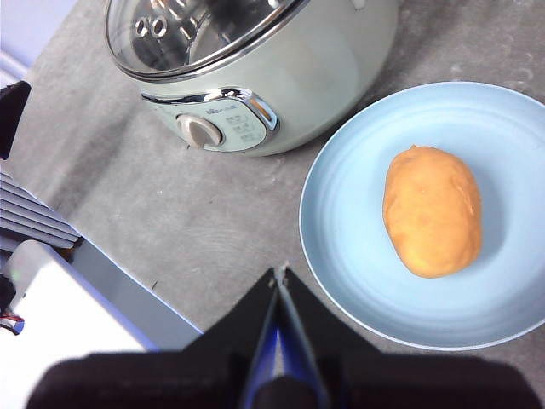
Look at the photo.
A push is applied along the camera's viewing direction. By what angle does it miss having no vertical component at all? 55 degrees.
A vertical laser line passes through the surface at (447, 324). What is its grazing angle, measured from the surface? 64 degrees.
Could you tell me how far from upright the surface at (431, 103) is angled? 48 degrees.
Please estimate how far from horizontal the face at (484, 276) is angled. 2 degrees.
